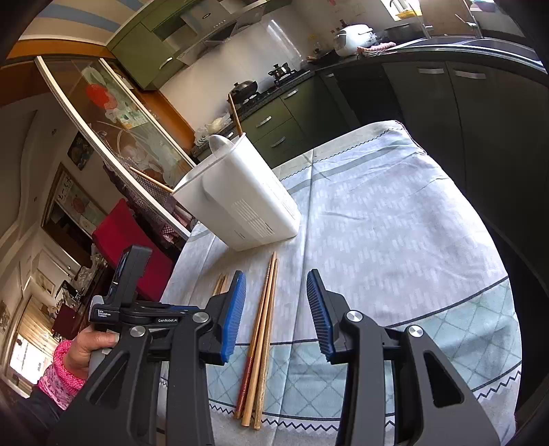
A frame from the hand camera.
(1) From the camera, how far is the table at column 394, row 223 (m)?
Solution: 0.221 m.
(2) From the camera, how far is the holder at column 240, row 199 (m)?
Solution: 0.274 m.
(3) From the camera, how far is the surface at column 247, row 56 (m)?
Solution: 1.638 m.
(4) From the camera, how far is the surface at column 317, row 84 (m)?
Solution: 1.441 m.
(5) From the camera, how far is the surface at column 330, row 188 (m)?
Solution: 0.337 m.
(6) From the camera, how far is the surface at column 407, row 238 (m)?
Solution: 0.198 m.
